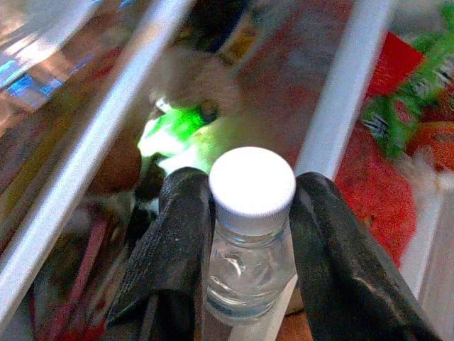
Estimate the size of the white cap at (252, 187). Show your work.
Physical size ≈ 2.9 cm
Edge pixels: (252, 147), (252, 235)
Size in the image = 235 - 147 = 88 px
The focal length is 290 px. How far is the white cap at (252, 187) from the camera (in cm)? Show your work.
Depth = focal length * physical size / size in the image = 290 * 2.9 / 88 = 9.6 cm
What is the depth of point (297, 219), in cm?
8.7
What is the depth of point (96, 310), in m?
0.385
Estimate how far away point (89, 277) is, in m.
0.390
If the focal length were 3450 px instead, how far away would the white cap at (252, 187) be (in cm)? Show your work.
Depth = focal length * physical size / size in the image = 3450 * 2.9 / 88 = 113.7 cm
